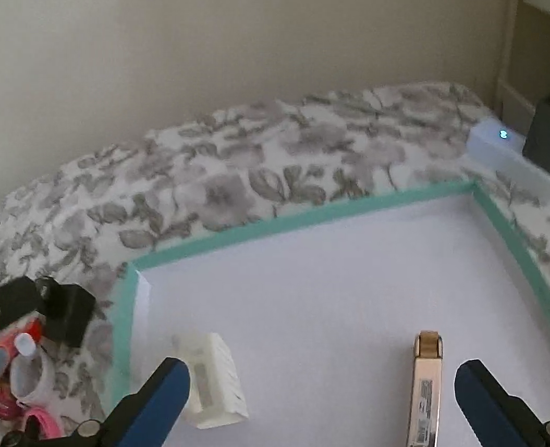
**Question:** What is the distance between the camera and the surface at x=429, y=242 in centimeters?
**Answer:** 22.7

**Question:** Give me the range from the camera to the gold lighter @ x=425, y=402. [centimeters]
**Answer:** 13.5

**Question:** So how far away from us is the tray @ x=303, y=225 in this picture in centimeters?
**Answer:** 24.2

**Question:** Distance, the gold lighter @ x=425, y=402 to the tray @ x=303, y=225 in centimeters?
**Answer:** 15.1

